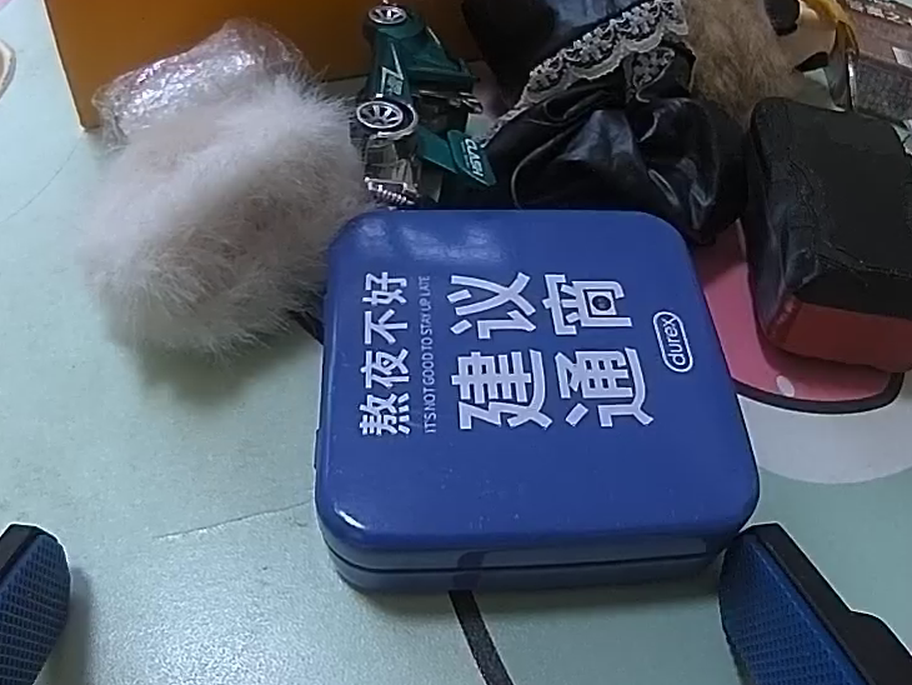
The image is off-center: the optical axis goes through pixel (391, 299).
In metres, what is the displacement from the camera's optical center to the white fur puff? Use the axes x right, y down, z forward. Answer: (-0.034, -0.016, 0.131)
